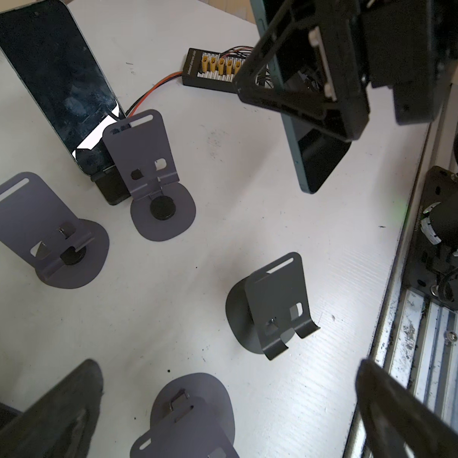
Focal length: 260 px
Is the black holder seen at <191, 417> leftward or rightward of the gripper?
left
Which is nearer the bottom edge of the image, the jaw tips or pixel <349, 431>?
pixel <349, 431>
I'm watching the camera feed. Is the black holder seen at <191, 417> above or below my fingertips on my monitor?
below
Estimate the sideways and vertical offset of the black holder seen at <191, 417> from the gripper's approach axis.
28 mm to the left; 106 mm down
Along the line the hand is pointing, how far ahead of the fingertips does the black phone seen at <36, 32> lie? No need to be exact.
226 mm
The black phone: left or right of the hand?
left
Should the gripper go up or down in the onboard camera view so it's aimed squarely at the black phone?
up
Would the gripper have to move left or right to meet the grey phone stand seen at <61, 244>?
left
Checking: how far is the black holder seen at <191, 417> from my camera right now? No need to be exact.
181 mm
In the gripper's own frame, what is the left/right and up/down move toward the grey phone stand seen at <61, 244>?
171 mm to the left; 43 mm down
